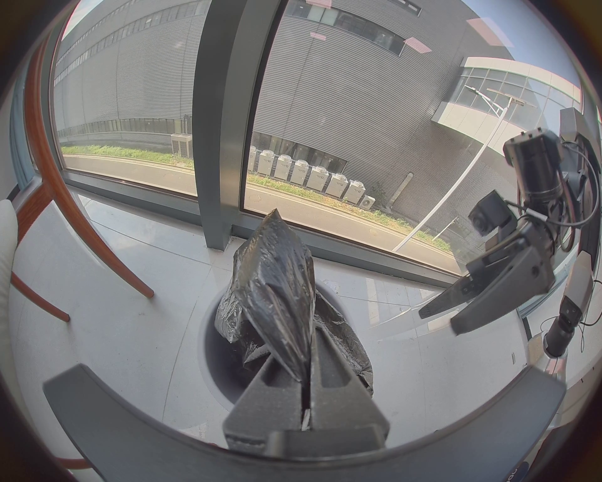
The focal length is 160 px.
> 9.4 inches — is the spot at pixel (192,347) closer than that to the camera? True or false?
False.
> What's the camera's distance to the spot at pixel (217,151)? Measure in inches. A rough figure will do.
11 inches.
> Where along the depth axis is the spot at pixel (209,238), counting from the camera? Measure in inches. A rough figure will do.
18 inches.
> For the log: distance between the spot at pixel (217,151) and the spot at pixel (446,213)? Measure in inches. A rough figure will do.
32 inches.
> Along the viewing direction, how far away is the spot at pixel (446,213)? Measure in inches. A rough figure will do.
21 inches.
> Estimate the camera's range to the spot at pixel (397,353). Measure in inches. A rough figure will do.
17 inches.
